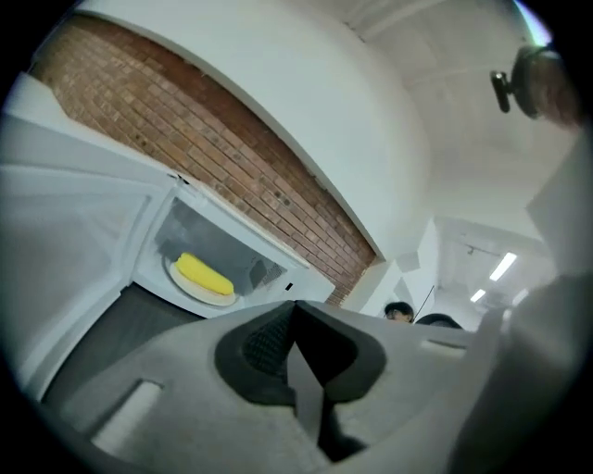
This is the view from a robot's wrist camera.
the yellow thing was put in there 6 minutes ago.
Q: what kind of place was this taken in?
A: indoors, a white-walled room
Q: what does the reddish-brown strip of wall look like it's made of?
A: it looks like it's made of bricks.
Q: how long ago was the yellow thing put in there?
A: it was put in there 6 minutes ago.
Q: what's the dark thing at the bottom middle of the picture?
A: it looks like the black fingers of a gripper.
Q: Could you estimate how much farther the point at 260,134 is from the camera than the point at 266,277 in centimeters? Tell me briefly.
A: Around 24.3 cm deeper.
